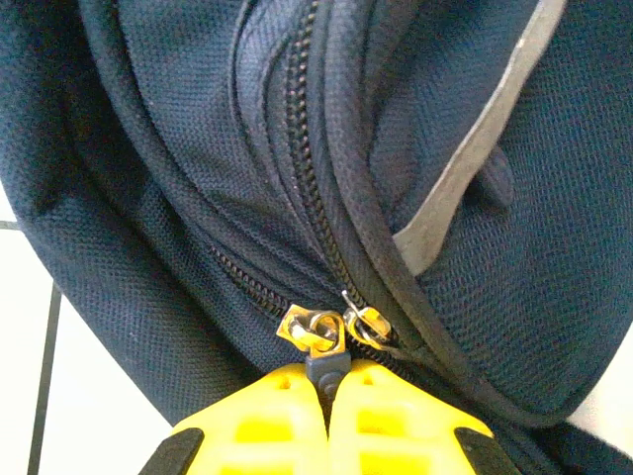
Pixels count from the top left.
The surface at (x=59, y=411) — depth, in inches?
The depth of the surface at (x=59, y=411) is 5.7 inches.
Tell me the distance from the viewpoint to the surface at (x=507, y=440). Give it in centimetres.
From the lens, the surface at (x=507, y=440) is about 10.6 centimetres away.
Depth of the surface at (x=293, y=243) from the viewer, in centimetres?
The range from the camera to the surface at (x=293, y=243) is 8.4 centimetres.
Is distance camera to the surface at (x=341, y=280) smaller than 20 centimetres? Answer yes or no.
Yes
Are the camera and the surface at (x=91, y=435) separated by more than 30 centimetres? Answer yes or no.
No
